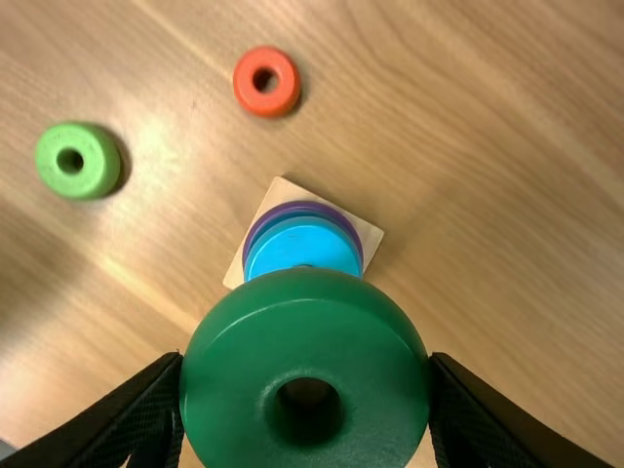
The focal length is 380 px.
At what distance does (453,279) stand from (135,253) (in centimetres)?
23.8

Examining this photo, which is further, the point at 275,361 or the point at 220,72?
the point at 220,72

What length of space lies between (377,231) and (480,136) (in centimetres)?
9.8

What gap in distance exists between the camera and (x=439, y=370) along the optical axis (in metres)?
0.085

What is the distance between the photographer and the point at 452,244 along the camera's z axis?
27.7 cm

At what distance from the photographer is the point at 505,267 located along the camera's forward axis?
0.920ft

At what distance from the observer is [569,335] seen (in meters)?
0.291

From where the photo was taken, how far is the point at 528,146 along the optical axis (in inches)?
10.38

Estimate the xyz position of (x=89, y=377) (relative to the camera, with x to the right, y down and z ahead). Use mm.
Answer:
(-172, 113, 298)

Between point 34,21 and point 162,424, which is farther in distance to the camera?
point 34,21

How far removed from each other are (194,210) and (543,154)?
25.1 centimetres

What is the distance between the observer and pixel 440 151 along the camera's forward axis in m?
0.265

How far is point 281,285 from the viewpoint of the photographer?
0.085 m

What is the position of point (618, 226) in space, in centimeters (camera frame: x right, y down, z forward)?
(22.9, -0.7, 27.4)

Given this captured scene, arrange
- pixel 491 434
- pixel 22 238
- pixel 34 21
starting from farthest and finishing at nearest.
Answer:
1. pixel 22 238
2. pixel 34 21
3. pixel 491 434

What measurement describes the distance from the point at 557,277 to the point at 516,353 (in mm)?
67

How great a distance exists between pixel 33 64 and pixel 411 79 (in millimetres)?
258

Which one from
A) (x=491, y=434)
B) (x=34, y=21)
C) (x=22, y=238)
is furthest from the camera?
(x=22, y=238)

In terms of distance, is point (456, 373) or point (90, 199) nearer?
point (456, 373)

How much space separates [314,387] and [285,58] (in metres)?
0.204

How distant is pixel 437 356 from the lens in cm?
8.9

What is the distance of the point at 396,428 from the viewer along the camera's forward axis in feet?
0.280

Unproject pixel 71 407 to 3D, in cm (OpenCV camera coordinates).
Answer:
(-19.0, 13.9, 30.3)
